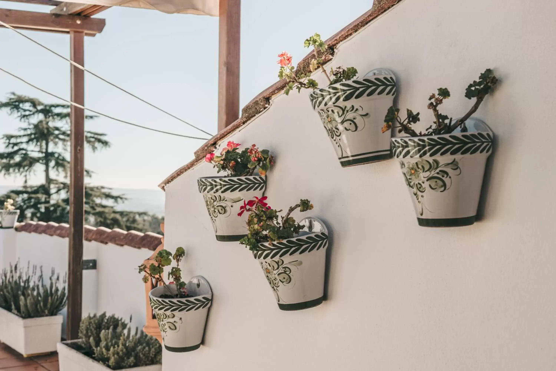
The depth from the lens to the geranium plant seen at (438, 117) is 1.76 m.
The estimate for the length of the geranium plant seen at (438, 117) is 0.26 m.
